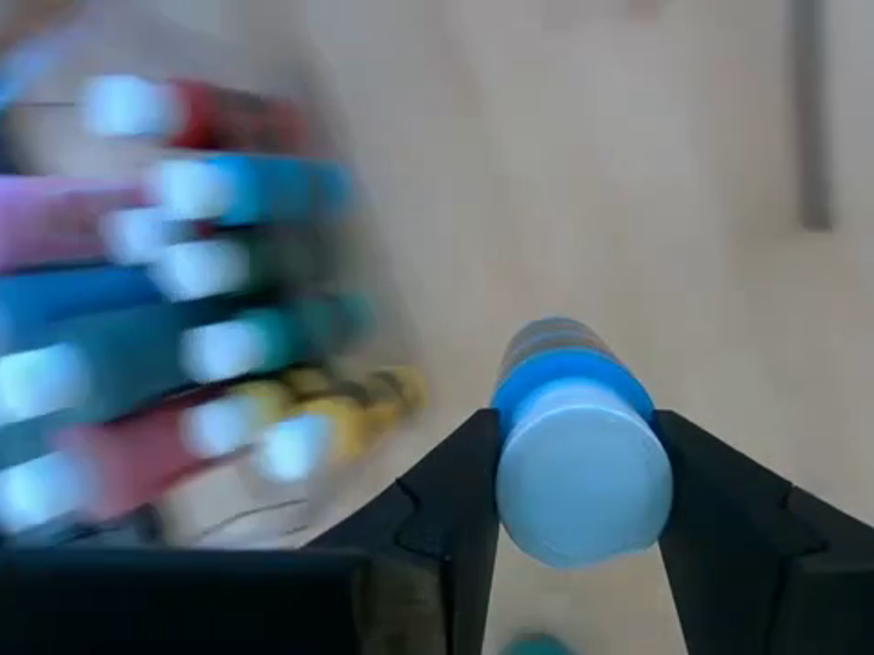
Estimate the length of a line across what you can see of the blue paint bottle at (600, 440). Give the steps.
Actual span ≈ 2.3 cm
Endpoints: (501, 444), (657, 438)
Apparent span = √((657 − 501)² + (444 − 438)²) = 156 px
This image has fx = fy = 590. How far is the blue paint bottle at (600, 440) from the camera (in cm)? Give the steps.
Depth = focal length × actual span ÷ apparent span = 590 × 2.3 ÷ 156 = 8.7 cm
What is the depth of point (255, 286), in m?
0.292
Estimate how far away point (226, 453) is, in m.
0.296
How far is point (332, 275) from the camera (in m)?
0.336
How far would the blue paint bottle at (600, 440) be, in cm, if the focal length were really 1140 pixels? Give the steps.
Depth = focal length × actual span ÷ apparent span = 1140 × 2.3 ÷ 156 = 16.8 cm
